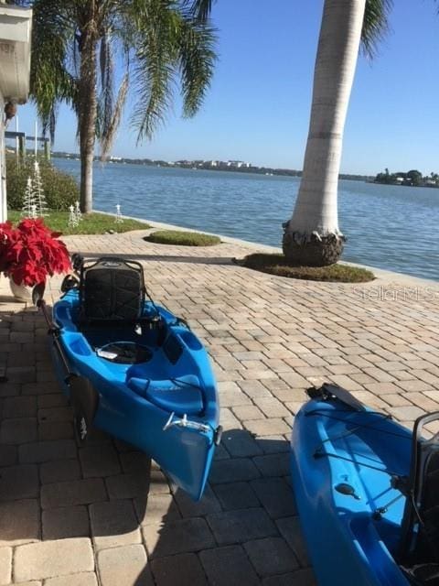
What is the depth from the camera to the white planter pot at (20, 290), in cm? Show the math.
Edges: (9, 278), (31, 303)
Real size parallel to the image plane ≈ 40.5 cm
Size in pixels = √((31 - 9)² + (303 - 278)²) = 33 px
Focal length ≈ 490 px
Distance = focal length × real size / size in pixels = 490 × 40.5 / 33 = 601.4 cm
